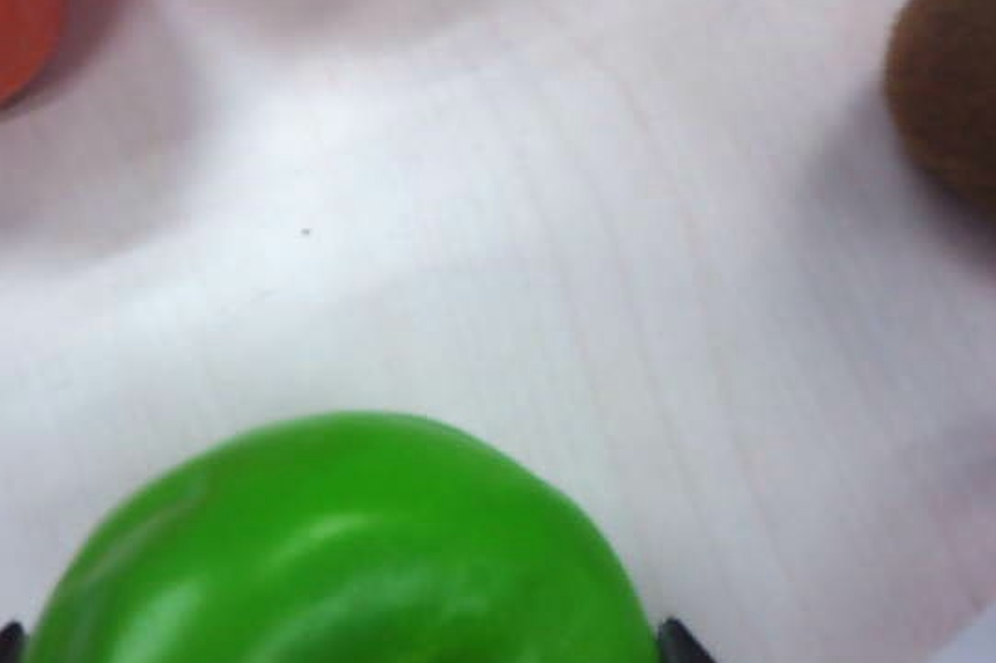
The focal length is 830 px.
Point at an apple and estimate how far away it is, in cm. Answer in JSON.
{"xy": [345, 584], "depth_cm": 8.1}
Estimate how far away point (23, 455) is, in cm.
16.2
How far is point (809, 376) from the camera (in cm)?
14.2
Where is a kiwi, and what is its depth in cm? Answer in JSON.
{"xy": [947, 41], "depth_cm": 12.3}
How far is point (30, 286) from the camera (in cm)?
16.7
